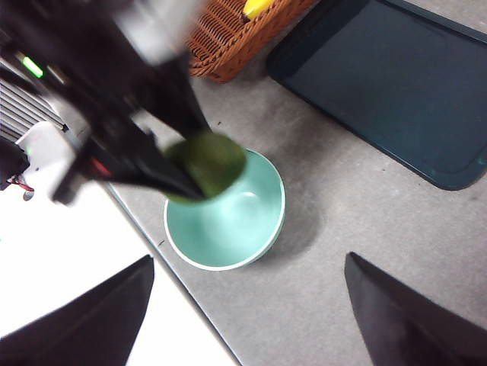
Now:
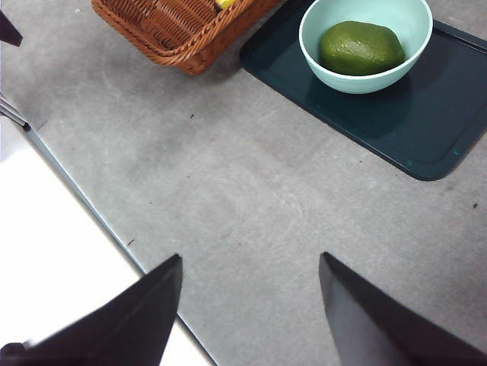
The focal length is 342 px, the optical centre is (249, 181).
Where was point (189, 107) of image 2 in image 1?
[217, 114]
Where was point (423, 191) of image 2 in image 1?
[446, 201]
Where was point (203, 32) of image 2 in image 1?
[230, 43]
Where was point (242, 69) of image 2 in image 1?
[268, 77]
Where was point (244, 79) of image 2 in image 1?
[269, 87]
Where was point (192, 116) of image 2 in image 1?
[219, 123]
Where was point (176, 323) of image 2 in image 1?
[199, 319]
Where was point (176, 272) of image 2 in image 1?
on the gripper
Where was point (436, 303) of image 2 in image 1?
[455, 313]
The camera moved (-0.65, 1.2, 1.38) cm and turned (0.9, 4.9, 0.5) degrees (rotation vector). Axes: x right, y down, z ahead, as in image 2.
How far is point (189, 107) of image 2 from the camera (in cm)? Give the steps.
In image 1: (217, 114)
Lens distortion: small
Without the rotation = (217, 114) rotated by (-0.9, -4.9, -0.5) degrees = (187, 119)
Parallax in y = 119 − 107 = 12 px
Pixels from centre = 119 − 181 = -62 px
Depth = (focal length × move down − pixels from centre × move ahead) / parallax = (342 × 1.2 − (-62) × 1.38) / 12 = (410.4 − (-85.56)) / 12 = 495.96 / 12 = 41.3 cm
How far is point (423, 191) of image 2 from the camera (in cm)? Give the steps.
In image 1: (446, 201)
Lens distortion: small
Without the rotation = (446, 201) rotated by (-0.9, -4.9, -0.5) degrees = (409, 204)
Parallax in x = 409 − 423 = -14 px
Pixels from centre = 409 − 249 = 160 px
Depth = (focal length × move right − pixels from centre × move ahead) / parallax = (342 × (-0.65) − 160 × 1.38) / (-14) = (-222.3 − 220.8) / (-14) = -443.1 / (-14) = 31.7 cm
